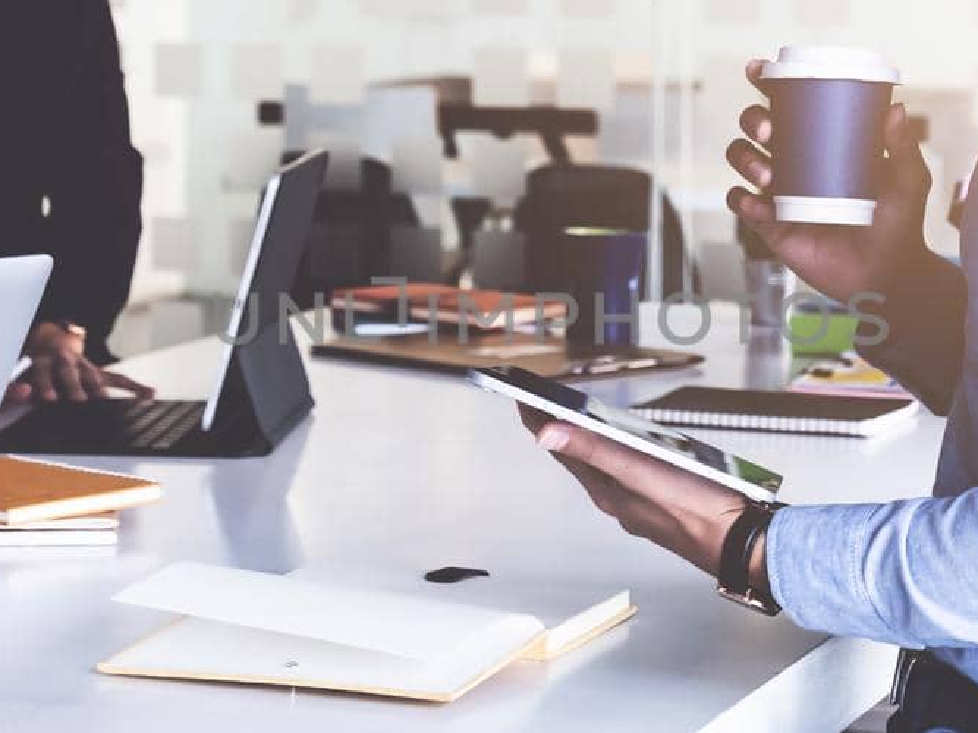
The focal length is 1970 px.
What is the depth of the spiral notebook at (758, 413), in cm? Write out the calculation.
Opposite edges: (634, 405), (907, 422)
Actual span ≈ 31.0 cm
Apparent span = √((907 − 634)² + (422 − 405)²) = 274 px
Depth = focal length × actual span / apparent span = 1970 × 31.0 / 274 = 222.9 cm
